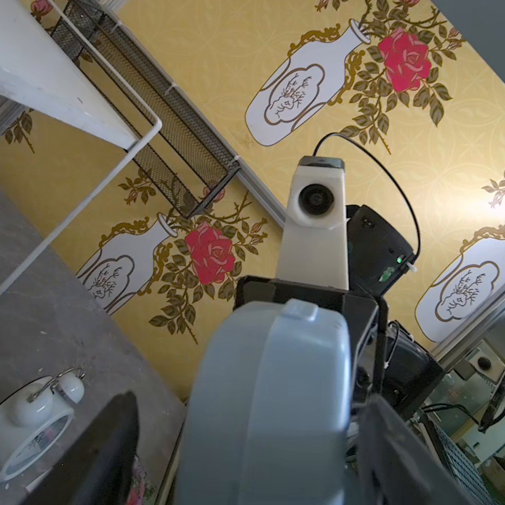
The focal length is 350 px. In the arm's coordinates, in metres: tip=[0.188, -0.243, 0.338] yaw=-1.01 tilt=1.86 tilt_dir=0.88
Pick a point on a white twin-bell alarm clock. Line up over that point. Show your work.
White twin-bell alarm clock: pixel (17, 432)
Where the gripper would land: (241, 413)
Offset right in the picture ≈ -0.037 m
Offset up in the picture ≈ 0.226 m, after correcting for the viewing angle (in raw pixels, the point is below the landing spot)
Picture right, in the arm's axes = (cos(yaw), sin(yaw)) = (cos(-1.01), sin(-1.01)) = (0.532, -0.847)
Picture up, in the arm's axes = (-sin(yaw), cos(yaw)) = (0.847, 0.532)
Move = offset right × picture right + offset up × picture up = -0.037 × (0.532, -0.847) + 0.226 × (0.847, 0.532) = (0.172, 0.152) m
New position = tip + move = (0.188, -0.243) + (0.172, 0.152) = (0.360, -0.091) m
Distance to move = √(0.172² + 0.152²) = 0.230 m
Already lined up (within 0.02 m)? 0.230 ≥ 0.02, so no
